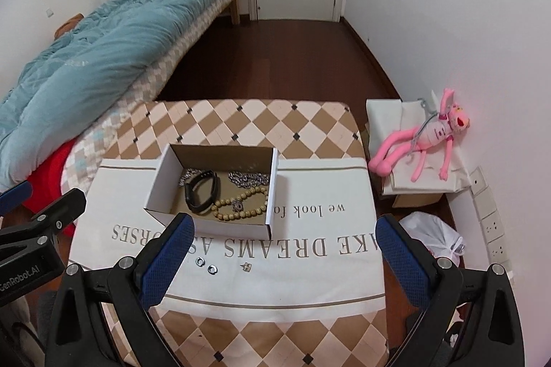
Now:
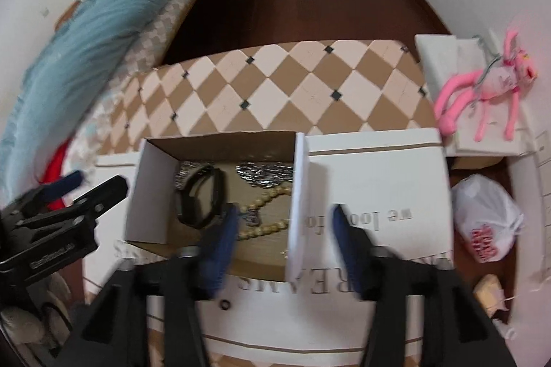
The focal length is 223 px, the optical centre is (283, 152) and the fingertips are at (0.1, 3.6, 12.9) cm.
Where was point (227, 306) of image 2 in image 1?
[214, 271]
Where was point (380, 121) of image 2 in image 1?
[324, 153]
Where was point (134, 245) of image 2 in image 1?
[152, 215]
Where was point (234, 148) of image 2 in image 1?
[228, 161]
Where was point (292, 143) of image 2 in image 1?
[269, 157]
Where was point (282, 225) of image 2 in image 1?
[258, 211]
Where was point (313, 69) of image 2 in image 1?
[282, 119]
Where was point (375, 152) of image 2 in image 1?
[320, 170]
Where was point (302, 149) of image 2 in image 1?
[276, 160]
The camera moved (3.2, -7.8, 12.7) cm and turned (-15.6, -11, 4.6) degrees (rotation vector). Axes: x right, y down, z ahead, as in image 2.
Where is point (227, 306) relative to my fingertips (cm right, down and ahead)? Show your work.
Same point in image 1: (214, 271)
Lens distortion: too large to triangulate
Estimated depth: about 20.0 cm
Right of the camera: about -6.4 cm
Down from the camera: about 17.4 cm
Offset = (right, down, depth) - fingertips = (-6.4, 17.4, 20.0) - (0.1, 3.6, 12.9) = (-6.5, 13.8, 7.1) cm
Between the fingers? no
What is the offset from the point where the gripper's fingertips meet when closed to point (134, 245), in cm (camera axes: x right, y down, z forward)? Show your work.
Same point in image 1: (152, 215)
Lens distortion: too large to triangulate
Estimated depth: about 17.7 cm
Right of the camera: about -15.5 cm
Down from the camera: about 9.6 cm
Offset = (right, down, depth) - fingertips = (-15.5, 9.6, 17.7) - (0.1, 3.6, 12.9) = (-15.6, 6.0, 4.8) cm
Between the fingers? no
